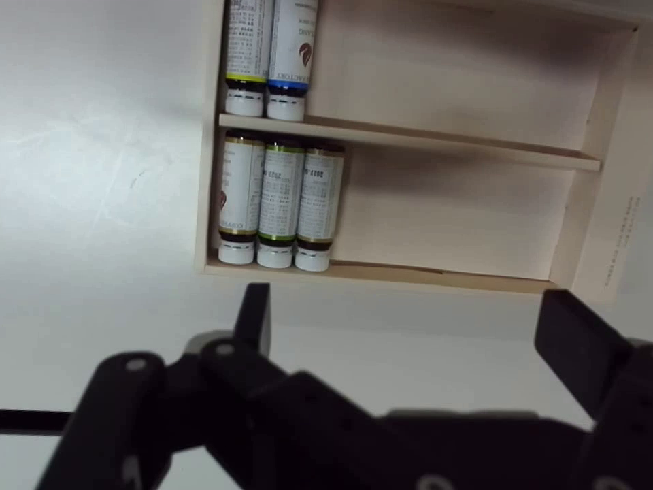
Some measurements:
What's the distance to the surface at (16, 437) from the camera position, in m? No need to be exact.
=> 0.33 m
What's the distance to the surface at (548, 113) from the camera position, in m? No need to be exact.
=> 0.33 m
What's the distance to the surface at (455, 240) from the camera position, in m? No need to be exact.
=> 0.34 m
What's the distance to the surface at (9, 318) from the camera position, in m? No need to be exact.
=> 0.31 m
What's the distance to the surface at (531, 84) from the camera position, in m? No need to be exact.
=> 0.32 m
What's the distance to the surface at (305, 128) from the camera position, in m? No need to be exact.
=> 0.29 m
